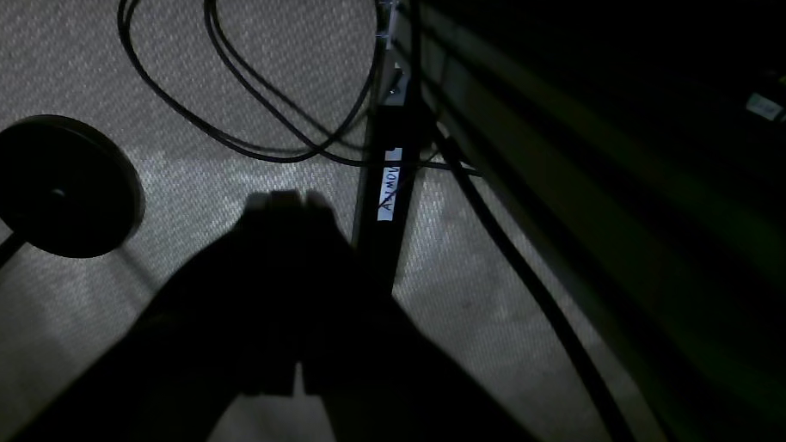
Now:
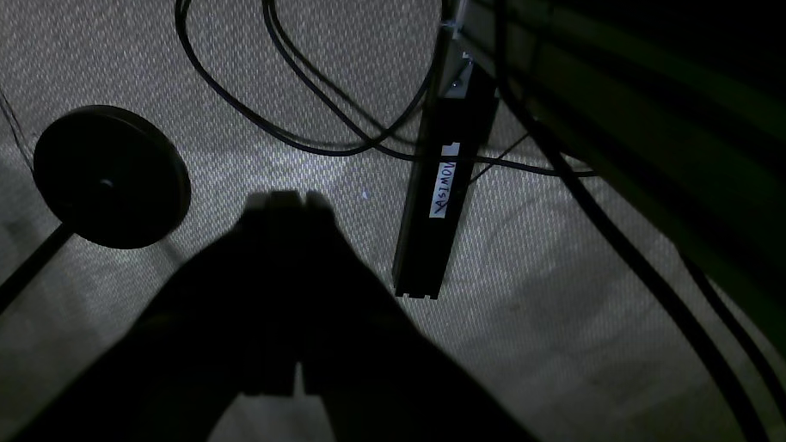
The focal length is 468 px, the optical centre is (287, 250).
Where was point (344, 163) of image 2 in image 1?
[294, 169]
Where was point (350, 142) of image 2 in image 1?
[299, 148]
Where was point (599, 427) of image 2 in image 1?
[553, 417]
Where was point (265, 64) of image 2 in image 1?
[211, 73]
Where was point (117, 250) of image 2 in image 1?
[73, 259]
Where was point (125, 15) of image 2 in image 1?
[68, 25]
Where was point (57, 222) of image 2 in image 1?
[8, 232]
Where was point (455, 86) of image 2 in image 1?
[393, 94]
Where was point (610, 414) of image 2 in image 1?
[563, 404]
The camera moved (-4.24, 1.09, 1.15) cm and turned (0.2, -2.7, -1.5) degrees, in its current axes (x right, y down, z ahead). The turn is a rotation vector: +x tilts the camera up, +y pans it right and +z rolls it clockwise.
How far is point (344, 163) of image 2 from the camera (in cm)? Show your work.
In image 1: (294, 169)
Lens distortion: small
With the camera's turn undone = (294, 169) rotated by (-0.2, 2.7, 1.5) degrees = (318, 171)
Shift in x = 318 − 344 = -26 px
Pixels from centre = 318 − 287 = 31 px
Depth = (focal length × move right − pixels from centre × move ahead) / shift = (468 × (-4.24) − 31 × 1.15) / (-26) = (-1984.32 − 35.65) / (-26) = -2019.97 / (-26) = 77.7 cm
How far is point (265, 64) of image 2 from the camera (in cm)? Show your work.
In image 1: (211, 73)
Lens distortion: small
With the camera's turn undone = (211, 73) rotated by (-0.2, 2.7, 1.5) degrees = (238, 74)
Shift in x = 238 − 265 = -27 px
Pixels from centre = 238 − 287 = -49 px
Depth = (focal length × move right − pixels from centre × move ahead) / shift = (468 × (-4.24) − (-49) × 1.15) / (-27) = (-1984.32 − (-56.35)) / (-27) = -1927.97 / (-27) = 71.4 cm
